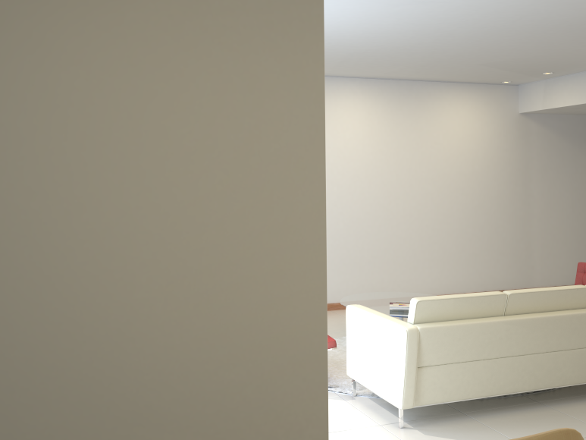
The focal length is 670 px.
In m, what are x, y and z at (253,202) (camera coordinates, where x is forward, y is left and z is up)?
(2.68, 0.16, 0.07)

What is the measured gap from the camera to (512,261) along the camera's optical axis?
10.3 m

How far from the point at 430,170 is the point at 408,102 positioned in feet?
3.37

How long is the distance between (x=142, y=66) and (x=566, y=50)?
20.7 feet

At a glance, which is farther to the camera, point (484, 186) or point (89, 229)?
point (484, 186)

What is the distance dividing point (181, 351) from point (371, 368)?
2.89 m

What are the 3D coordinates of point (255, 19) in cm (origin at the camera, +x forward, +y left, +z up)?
(264, 15, 81)

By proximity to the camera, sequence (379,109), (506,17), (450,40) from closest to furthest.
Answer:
(506,17) < (450,40) < (379,109)

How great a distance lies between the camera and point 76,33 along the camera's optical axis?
2.40 metres

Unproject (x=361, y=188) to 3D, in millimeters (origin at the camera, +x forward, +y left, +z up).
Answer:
(9332, -956, 440)

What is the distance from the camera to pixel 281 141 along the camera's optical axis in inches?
107

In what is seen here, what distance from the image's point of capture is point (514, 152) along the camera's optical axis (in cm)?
1022

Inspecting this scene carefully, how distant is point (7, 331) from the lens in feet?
7.81

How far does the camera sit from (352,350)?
5.54 metres

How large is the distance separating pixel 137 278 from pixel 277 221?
59cm

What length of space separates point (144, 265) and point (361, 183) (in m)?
6.99

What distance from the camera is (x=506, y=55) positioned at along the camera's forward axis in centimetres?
774

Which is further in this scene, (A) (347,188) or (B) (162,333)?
(A) (347,188)

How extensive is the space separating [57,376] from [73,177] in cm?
72

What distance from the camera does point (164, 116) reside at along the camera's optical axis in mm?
2535

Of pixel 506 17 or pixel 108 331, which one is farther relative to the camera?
pixel 506 17

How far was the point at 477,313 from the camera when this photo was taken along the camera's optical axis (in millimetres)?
5034

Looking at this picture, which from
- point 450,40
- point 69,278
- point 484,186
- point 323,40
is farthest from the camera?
point 484,186
